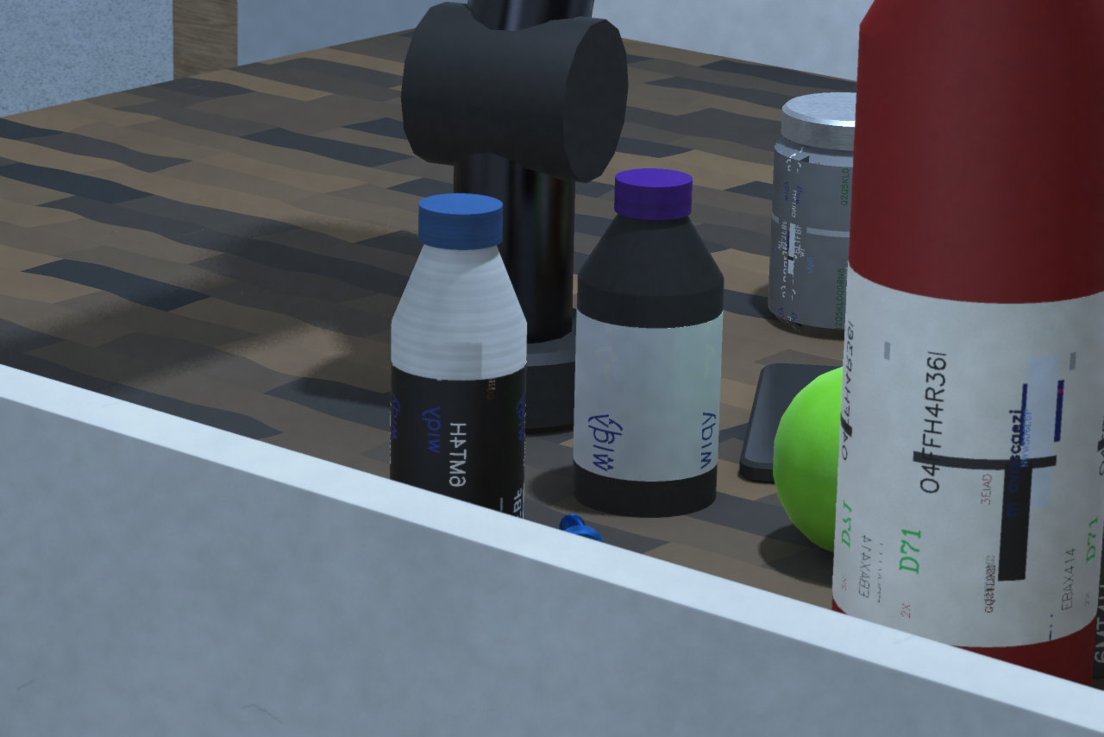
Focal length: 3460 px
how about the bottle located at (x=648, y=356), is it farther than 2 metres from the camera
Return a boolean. false
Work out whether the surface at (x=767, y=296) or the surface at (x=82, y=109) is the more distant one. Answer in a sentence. I'd go with the surface at (x=82, y=109).
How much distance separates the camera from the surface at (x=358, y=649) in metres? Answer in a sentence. Its depth is about 0.87 metres.
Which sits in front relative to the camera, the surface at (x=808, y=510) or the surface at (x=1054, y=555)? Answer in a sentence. I'd say the surface at (x=1054, y=555).
